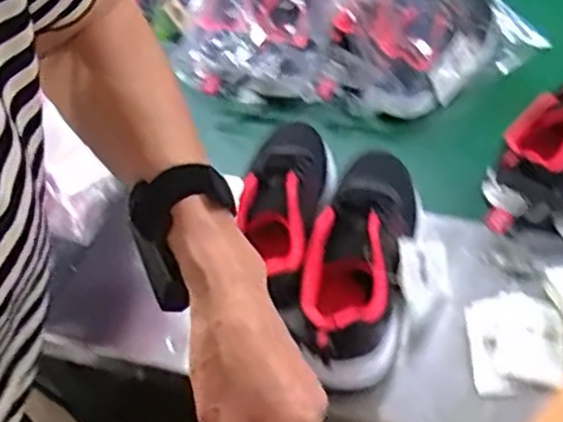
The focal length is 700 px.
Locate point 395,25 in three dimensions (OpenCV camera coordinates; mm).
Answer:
(130, -210, 803)

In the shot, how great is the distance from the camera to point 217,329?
0.38 m

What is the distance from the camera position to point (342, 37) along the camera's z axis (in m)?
0.84

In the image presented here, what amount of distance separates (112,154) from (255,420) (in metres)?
0.18

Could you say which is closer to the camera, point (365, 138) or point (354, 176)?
point (354, 176)

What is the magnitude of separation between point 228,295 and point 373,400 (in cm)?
26.8

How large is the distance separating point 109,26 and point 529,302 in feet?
1.36

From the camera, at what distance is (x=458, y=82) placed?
2.743ft

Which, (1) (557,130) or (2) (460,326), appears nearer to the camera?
(2) (460,326)

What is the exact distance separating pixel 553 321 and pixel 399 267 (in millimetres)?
145

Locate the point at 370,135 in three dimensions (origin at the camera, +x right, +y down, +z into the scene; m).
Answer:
(0.109, -0.091, 0.854)

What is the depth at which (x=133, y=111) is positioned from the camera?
0.42m

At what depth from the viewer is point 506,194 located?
27.70 inches

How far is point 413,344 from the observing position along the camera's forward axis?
61.5 centimetres

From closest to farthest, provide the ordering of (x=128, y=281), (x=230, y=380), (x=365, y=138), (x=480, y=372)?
(x=230, y=380) < (x=480, y=372) < (x=128, y=281) < (x=365, y=138)

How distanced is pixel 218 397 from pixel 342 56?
1.852 feet

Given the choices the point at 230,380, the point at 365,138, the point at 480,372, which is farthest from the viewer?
the point at 365,138

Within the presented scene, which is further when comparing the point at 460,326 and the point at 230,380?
the point at 460,326

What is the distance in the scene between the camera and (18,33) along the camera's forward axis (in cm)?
32.1

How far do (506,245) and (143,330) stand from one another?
1.163ft

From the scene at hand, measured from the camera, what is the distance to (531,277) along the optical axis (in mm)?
645

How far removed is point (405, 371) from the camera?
1.980ft

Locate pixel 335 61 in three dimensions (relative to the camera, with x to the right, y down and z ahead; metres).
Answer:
(0.066, -0.179, 0.851)
